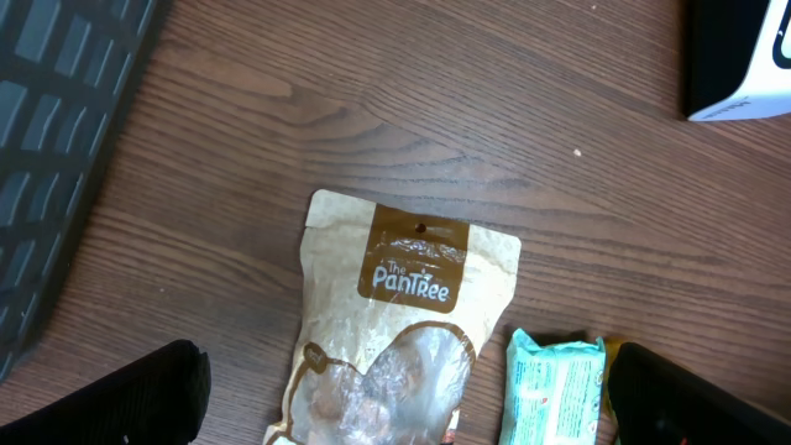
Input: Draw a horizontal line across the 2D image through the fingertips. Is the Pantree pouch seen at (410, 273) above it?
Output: yes
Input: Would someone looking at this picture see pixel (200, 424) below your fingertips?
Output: yes
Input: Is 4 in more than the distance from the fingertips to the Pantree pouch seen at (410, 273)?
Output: no
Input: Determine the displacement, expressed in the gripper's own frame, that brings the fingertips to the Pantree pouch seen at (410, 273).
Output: right: 0.4 in, down: 3.0 in, forward: 6.2 in
